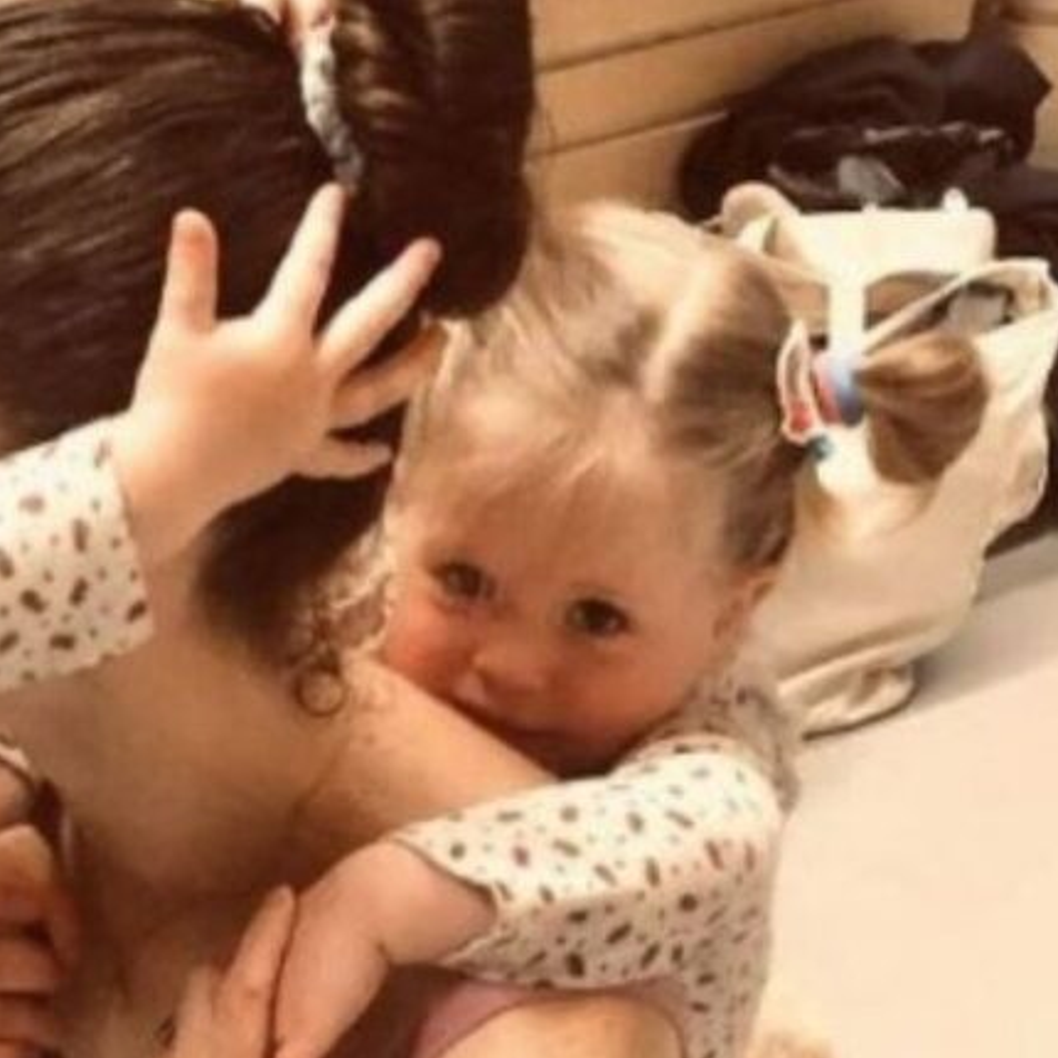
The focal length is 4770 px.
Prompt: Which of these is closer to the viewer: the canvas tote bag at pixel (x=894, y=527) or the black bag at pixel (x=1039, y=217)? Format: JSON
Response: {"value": "canvas tote bag"}

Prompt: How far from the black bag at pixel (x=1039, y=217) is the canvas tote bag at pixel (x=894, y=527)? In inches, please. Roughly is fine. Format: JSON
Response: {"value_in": 23}

